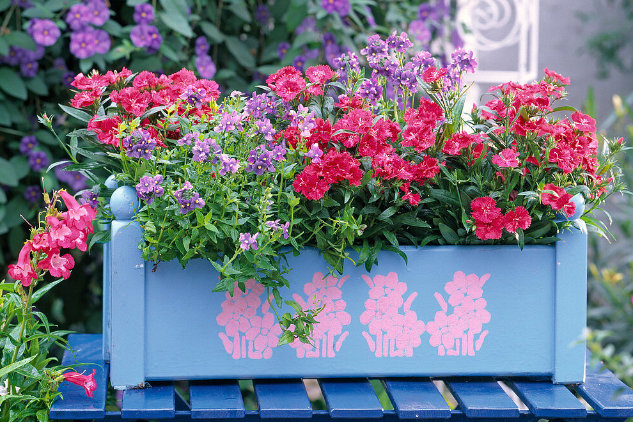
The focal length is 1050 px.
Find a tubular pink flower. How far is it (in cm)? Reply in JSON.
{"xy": [23, 268], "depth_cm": 125.4}
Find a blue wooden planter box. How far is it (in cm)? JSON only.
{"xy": [353, 318], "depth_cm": 128.9}
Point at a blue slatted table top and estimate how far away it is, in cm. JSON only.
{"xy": [341, 398], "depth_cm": 124.3}
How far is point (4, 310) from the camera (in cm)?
130.2
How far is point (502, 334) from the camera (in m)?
1.30
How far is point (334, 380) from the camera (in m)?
1.31
